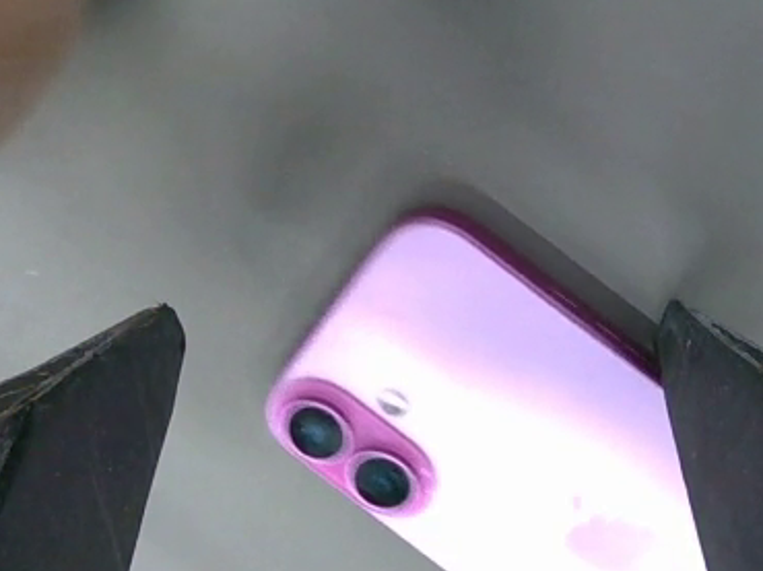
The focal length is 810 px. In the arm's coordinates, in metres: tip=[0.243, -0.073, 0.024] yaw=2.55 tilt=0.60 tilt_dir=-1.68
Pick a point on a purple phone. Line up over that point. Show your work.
Purple phone: pixel (452, 398)
Where the gripper would land: (433, 306)
Offset right in the image ≈ 0.003 m
Offset up in the image ≈ -0.021 m
Image right, in the arm's axes = (cos(yaw), sin(yaw)) = (cos(2.55), sin(2.55)) = (-0.830, 0.558)
Image up, in the arm's axes = (-sin(yaw), cos(yaw)) = (-0.558, -0.830)
Move = offset right × image right + offset up × image up = 0.003 × (-0.830, 0.558) + (-0.021) × (-0.558, -0.830) = (0.009, 0.019) m
New position = tip + move = (0.243, -0.073) + (0.009, 0.019) = (0.252, -0.054) m
Length of the move = √(0.009² + 0.019²) = 0.021 m
Already lined up (within 0.02 m)? 0.021 ≥ 0.02, so no
